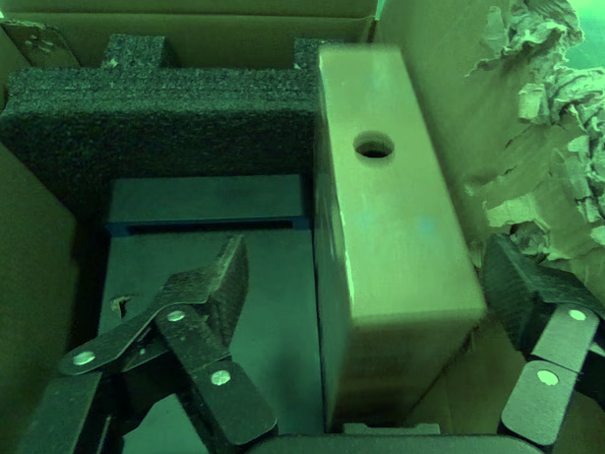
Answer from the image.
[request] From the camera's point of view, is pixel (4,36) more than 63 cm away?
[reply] No.
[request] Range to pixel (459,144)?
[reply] 18.8 cm.
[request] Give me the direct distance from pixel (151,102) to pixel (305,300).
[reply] 17.2 cm.
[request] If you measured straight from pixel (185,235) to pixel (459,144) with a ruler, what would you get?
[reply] 22.9 cm.
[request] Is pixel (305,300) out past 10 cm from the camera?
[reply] Yes.
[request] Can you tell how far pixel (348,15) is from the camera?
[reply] 33.5 cm.
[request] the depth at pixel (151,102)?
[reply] 29.1 cm.
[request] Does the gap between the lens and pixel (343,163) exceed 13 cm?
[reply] Yes.
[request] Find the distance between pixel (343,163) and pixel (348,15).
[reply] 20.2 cm.
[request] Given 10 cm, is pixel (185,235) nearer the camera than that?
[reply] No.
